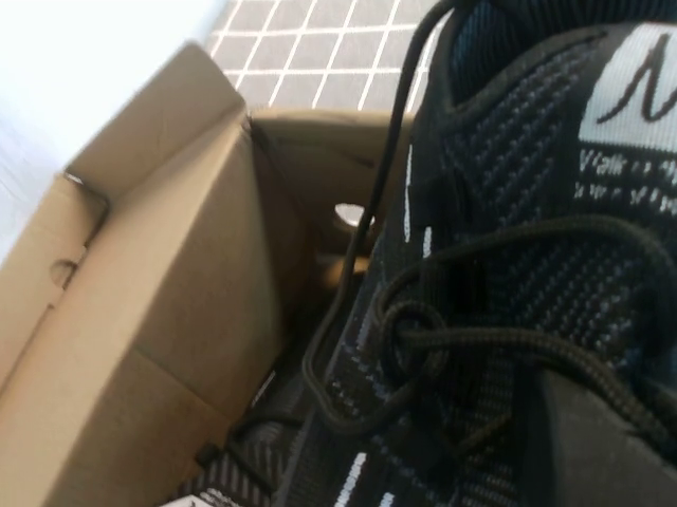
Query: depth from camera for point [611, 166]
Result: 101mm.
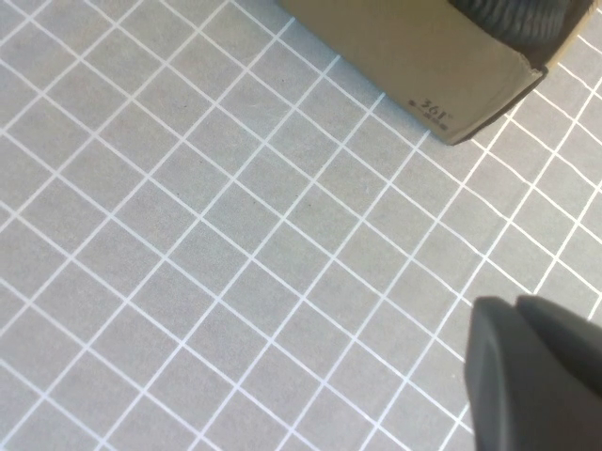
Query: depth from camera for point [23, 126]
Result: 407mm.
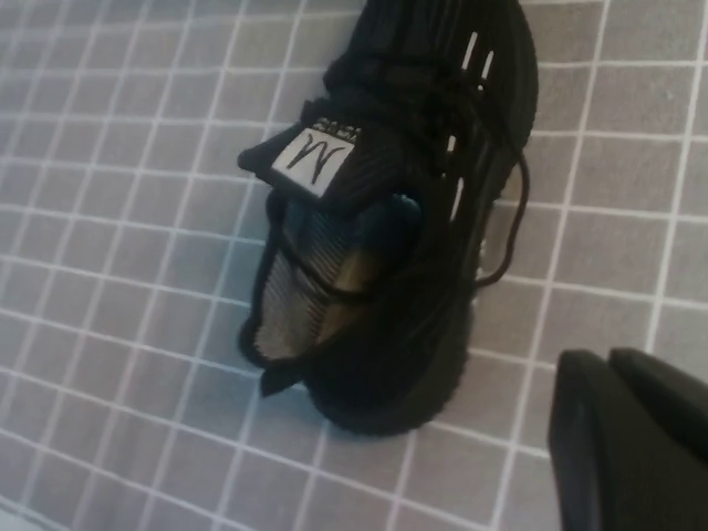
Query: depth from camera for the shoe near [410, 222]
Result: 324mm.
